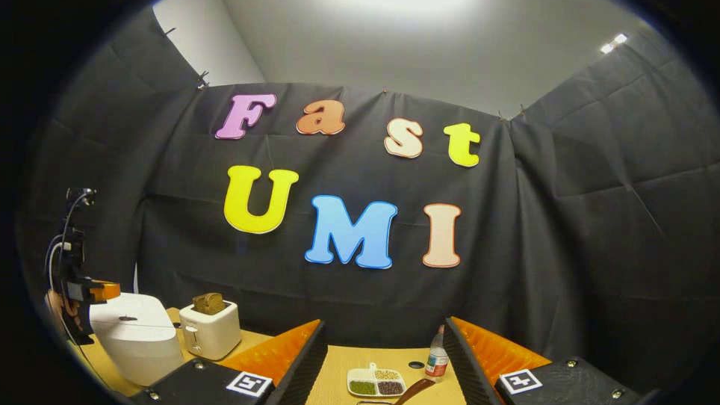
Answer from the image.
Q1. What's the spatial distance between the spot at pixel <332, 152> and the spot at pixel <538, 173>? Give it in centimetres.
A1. About 102 cm

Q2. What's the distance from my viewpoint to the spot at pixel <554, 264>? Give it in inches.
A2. About 26 in

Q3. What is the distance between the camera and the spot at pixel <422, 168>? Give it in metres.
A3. About 1.12 m

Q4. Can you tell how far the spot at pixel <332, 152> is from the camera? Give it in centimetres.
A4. About 109 cm

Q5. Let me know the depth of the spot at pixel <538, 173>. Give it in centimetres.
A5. About 96 cm

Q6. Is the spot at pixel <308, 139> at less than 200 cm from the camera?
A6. Yes

